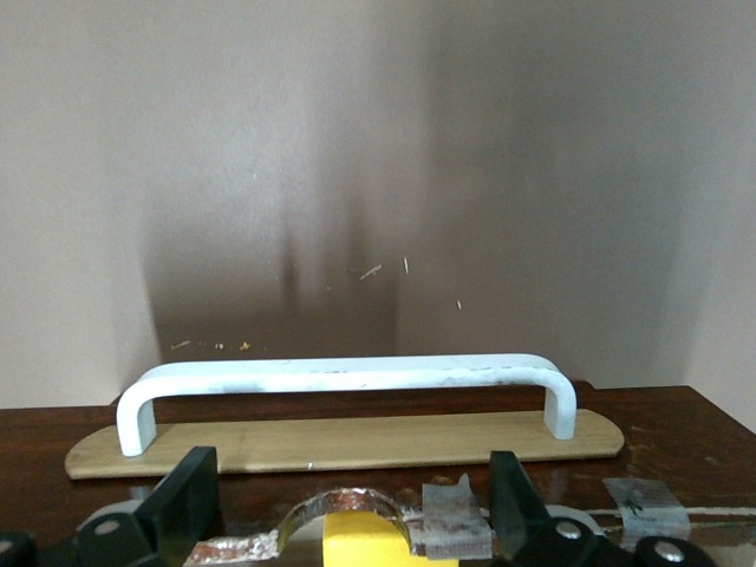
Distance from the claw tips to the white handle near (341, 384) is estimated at 0.03 m.
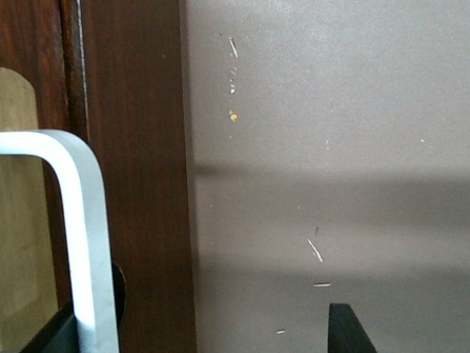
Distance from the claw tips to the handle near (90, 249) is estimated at 0.06 m.
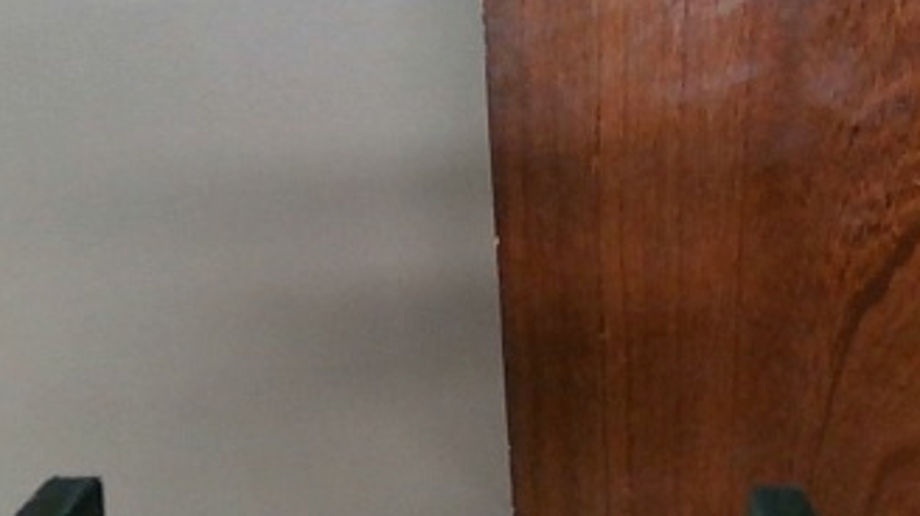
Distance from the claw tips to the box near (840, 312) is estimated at 0.27 m.
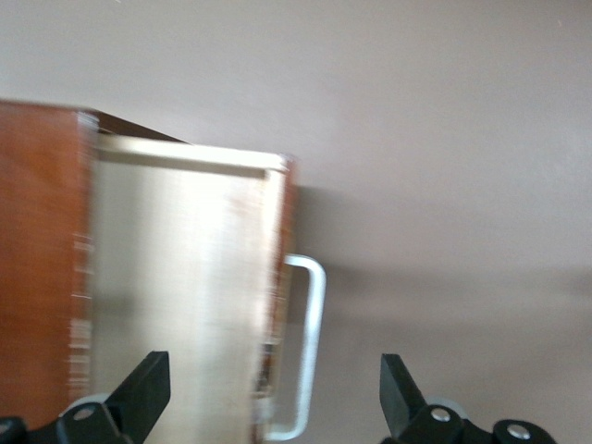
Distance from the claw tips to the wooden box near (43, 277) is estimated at 0.18 m.
